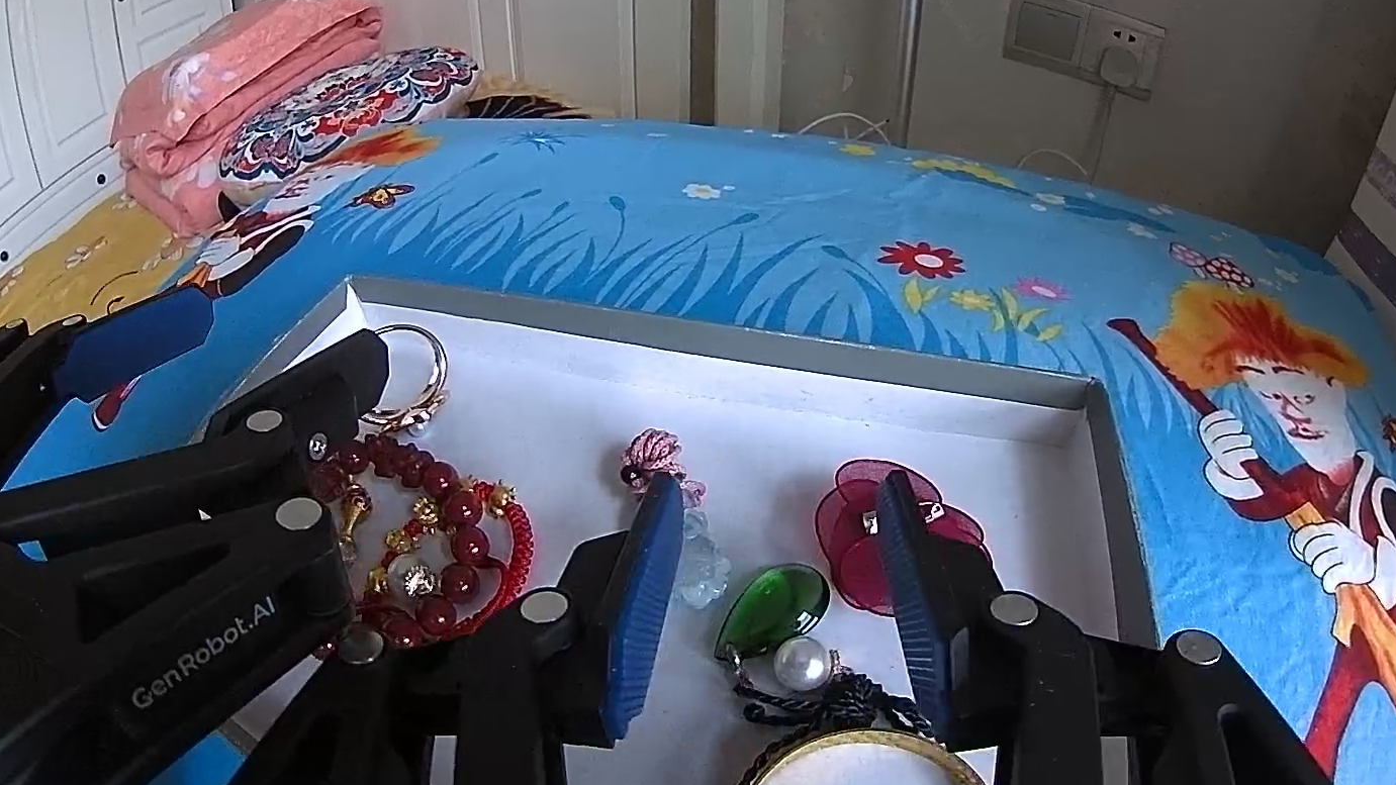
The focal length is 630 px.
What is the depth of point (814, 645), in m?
0.13
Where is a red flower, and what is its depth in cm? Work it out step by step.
Pixel: (936, 262)
Endpoints: (883, 253), (963, 265)
Apparent size = √((963 − 883)² + (265 − 253)²) = 81 px
Real size ≈ 4.0 cm
Depth = focal length × real size ÷ apparent size = 630 × 4.0 ÷ 81 = 31.1 cm
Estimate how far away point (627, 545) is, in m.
0.09
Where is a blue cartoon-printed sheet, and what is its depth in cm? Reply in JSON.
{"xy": [796, 234], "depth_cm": 30.6}
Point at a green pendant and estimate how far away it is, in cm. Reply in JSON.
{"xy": [784, 599], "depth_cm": 14.7}
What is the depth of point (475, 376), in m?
0.21
